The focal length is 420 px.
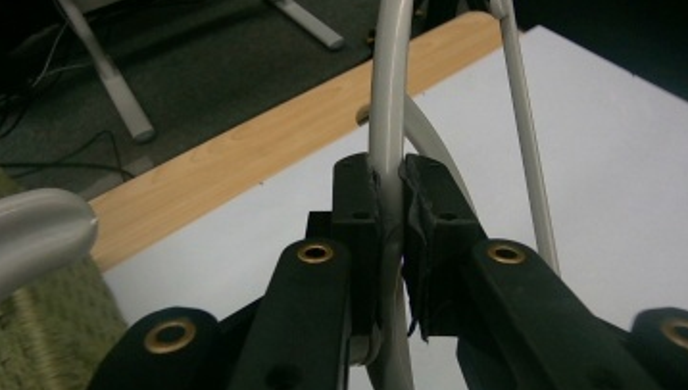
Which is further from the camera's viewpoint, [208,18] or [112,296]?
[208,18]

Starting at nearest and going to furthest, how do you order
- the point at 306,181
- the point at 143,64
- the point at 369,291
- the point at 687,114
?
the point at 369,291
the point at 306,181
the point at 687,114
the point at 143,64

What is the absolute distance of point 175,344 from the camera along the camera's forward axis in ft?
0.20

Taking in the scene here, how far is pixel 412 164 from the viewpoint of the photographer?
0.356 ft

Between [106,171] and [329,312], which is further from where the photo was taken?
[106,171]

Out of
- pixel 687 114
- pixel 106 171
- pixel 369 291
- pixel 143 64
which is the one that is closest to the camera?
pixel 369 291

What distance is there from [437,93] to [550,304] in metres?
0.42

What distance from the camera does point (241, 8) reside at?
1.92 m

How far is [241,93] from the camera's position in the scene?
1541 millimetres

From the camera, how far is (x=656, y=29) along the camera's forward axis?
48.6 cm

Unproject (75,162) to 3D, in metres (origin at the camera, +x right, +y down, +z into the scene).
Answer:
(-0.853, -0.103, 1.359)

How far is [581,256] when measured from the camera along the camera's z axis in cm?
32.8

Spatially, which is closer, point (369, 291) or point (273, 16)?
point (369, 291)

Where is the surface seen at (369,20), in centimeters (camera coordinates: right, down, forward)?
(11.5, -75.9, 183.1)

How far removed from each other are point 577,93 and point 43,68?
1.91m

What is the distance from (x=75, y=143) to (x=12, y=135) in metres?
0.23

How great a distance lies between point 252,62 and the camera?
1655 mm

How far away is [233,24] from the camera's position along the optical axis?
1836 millimetres

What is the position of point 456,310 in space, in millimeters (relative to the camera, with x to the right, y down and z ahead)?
(23, 24, 84)

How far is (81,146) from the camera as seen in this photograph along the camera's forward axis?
1401 mm

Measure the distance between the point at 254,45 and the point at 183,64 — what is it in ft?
0.95

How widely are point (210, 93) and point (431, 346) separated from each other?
1.45 m

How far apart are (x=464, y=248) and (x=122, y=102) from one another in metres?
1.63
